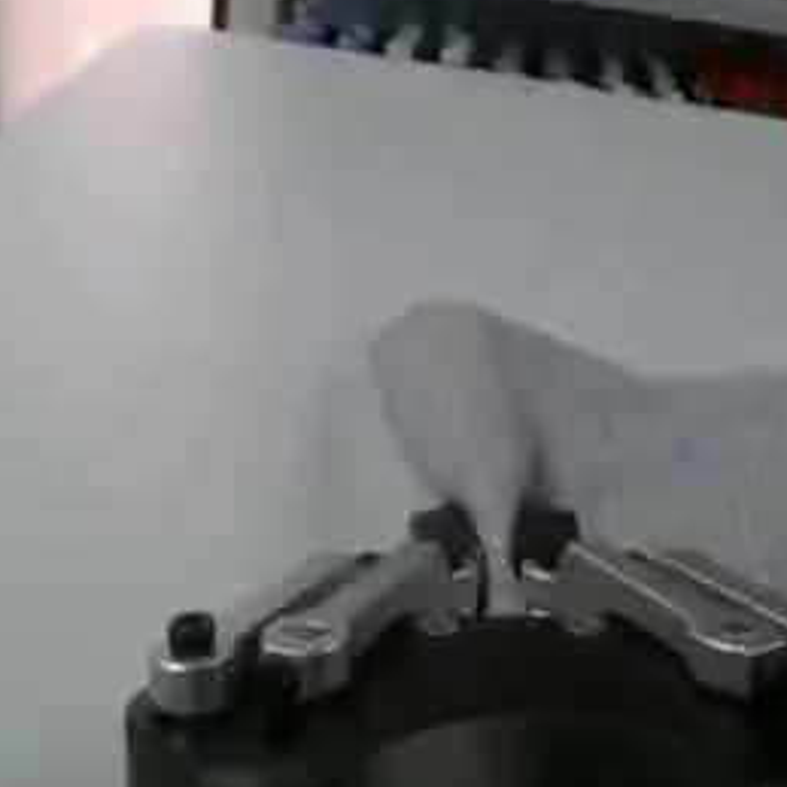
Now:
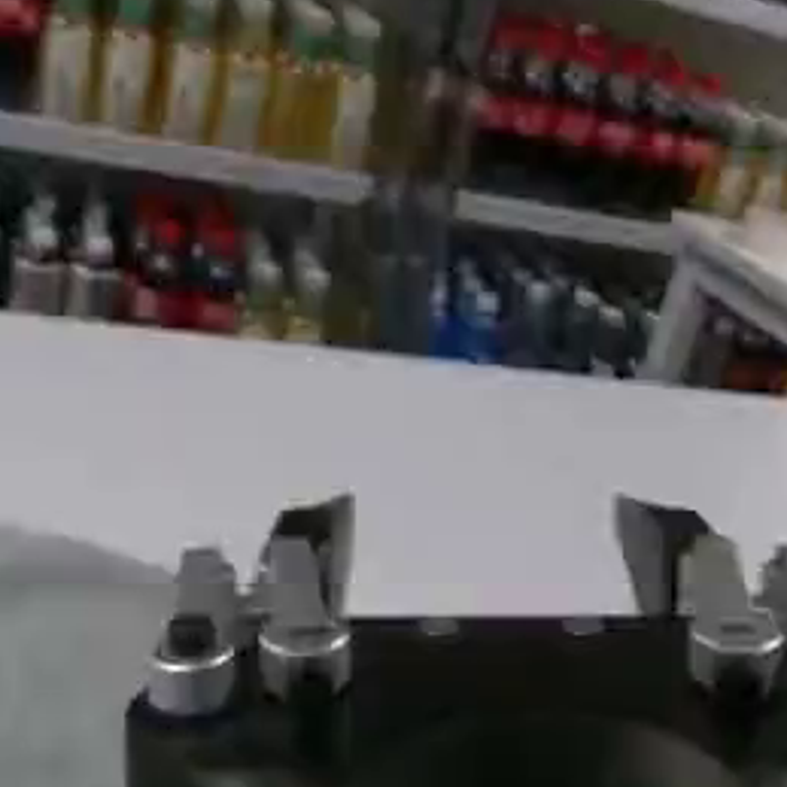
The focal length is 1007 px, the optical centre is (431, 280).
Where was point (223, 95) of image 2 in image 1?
out of view
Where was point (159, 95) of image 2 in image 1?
out of view
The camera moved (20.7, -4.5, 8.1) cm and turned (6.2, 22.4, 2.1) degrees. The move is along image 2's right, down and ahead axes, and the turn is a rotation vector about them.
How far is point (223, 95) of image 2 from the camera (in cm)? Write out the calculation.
In image 1: out of view, so can't triangulate
Depth by eye ≈ 127.8 cm
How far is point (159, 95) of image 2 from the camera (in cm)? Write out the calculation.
In image 1: out of view, so can't triangulate
Depth by eye ≈ 125.5 cm
